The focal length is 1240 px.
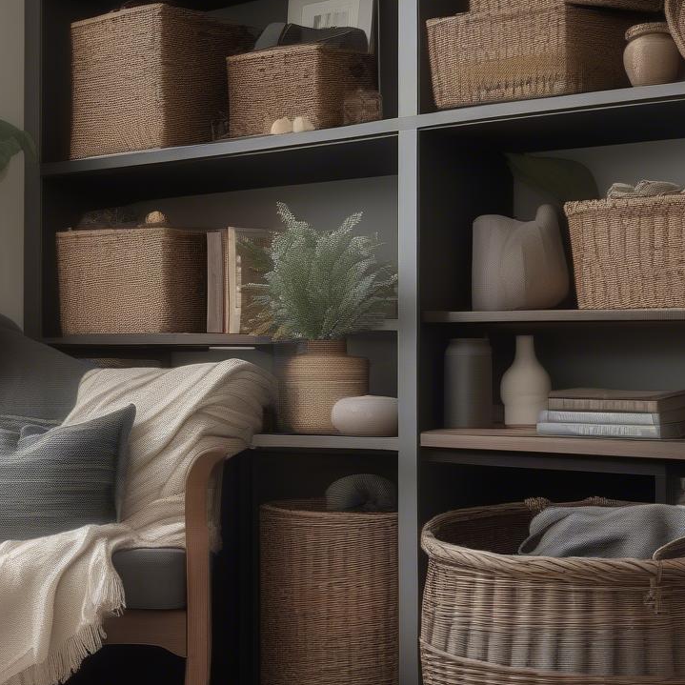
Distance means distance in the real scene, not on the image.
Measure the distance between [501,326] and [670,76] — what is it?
27.8 inches

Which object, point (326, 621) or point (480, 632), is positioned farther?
point (326, 621)

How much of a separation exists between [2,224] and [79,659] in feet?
5.07

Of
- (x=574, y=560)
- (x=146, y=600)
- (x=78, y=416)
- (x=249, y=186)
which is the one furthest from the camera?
(x=249, y=186)

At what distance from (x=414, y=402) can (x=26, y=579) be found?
2.98 feet

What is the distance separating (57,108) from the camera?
362 cm

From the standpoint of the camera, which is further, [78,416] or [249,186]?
[249,186]

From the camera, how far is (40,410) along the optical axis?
10.1 ft

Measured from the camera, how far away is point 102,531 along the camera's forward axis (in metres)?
2.60

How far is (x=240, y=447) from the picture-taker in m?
2.91

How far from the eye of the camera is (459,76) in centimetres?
276

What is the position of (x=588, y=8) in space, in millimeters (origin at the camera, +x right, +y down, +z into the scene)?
(527, -717, 2682)

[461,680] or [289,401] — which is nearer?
[461,680]

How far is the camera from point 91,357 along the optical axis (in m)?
3.65

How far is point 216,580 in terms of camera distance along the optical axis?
305cm

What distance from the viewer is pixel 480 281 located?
9.34ft

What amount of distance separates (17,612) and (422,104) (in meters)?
1.40

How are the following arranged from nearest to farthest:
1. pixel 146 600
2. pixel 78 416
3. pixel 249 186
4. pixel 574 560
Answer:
pixel 574 560
pixel 146 600
pixel 78 416
pixel 249 186

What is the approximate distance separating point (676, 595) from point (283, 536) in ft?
3.67

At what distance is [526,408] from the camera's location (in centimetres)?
287

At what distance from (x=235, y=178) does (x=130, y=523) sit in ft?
3.73

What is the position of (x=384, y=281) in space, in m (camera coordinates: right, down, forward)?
(0.10, -0.15, 3.02)

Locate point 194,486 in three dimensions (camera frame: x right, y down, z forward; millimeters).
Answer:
(-304, 296, 2550)
